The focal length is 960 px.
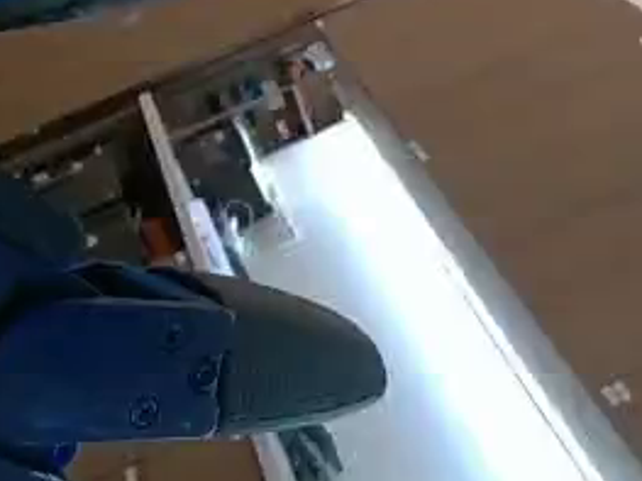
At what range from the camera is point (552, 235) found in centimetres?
256.5

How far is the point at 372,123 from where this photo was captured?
326.5 cm

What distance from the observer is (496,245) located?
259.0 centimetres

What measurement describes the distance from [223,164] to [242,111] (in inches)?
22.39

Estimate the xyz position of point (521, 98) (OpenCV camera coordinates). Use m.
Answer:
(0.620, -0.443, 2.997)

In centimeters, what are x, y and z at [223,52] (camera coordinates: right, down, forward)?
(-41.1, -79.1, 396.2)

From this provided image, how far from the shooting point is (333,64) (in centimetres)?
357.2

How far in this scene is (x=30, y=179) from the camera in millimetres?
3402

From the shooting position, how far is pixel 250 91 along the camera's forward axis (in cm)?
411.0

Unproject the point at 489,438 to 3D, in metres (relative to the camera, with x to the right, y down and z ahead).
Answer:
(0.439, 0.514, 2.617)

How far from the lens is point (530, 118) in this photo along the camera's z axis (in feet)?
9.567

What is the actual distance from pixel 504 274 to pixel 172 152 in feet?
4.339

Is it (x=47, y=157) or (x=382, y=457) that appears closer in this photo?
(x=382, y=457)

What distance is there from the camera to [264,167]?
3.674 m

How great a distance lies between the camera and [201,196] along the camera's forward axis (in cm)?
343.3

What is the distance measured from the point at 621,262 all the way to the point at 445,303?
2.170 feet

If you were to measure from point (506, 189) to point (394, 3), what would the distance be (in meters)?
1.182

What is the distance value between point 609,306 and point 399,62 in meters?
1.306

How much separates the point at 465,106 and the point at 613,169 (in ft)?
1.833
